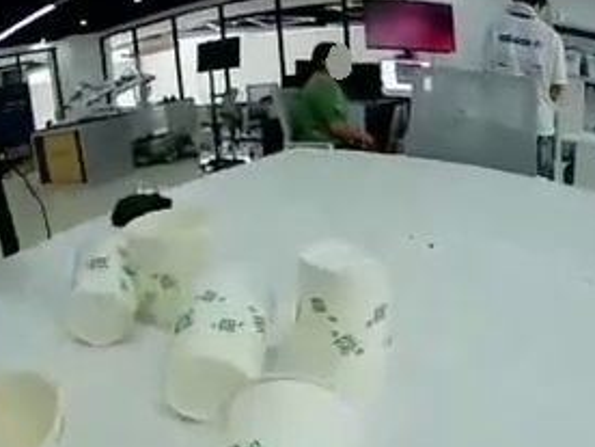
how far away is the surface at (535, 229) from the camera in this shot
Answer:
Approximately 0.60 m.
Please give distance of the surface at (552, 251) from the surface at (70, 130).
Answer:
Approximately 4.96 m.
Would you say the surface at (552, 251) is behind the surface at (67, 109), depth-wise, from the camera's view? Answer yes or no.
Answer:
No.
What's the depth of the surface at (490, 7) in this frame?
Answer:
Approximately 4.35 m.
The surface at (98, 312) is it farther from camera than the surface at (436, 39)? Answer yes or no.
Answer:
No.
